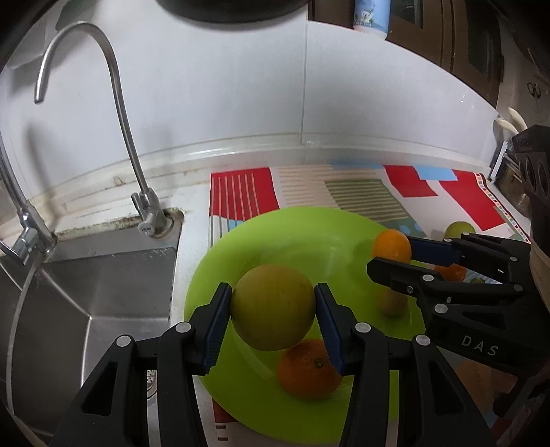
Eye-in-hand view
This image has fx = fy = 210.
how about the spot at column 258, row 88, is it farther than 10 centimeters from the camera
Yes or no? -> yes
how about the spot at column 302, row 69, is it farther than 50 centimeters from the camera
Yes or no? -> no
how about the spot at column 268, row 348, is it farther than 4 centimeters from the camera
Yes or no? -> yes
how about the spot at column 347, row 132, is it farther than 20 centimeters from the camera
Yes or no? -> yes
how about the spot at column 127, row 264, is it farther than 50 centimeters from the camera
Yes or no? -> no
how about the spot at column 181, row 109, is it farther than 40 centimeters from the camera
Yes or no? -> no
